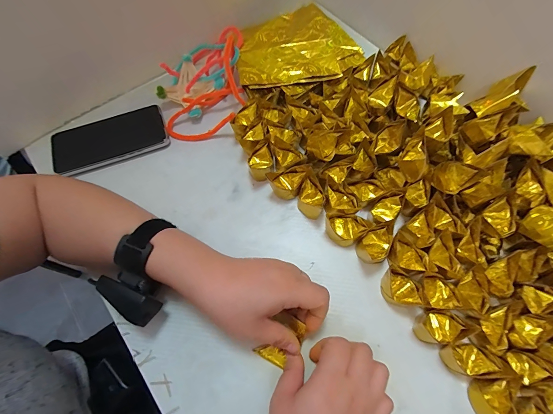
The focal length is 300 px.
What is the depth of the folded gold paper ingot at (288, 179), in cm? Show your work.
Endpoints: (267, 178), (310, 167)
Real size ≈ 5.8 cm
Size in the image = √((310 - 267)² + (178 - 167)²) = 44 px
Depth = focal length · real size / size in the image = 300 · 5.8 / 44 = 39.5 cm
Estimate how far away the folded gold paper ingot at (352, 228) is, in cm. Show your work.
Endpoints: (325, 227), (373, 225)
Real size ≈ 6.0 cm
Size in the image = √((373 - 325)² + (227 - 225)²) = 48 px
Depth = focal length · real size / size in the image = 300 · 6.0 / 48 = 37.5 cm
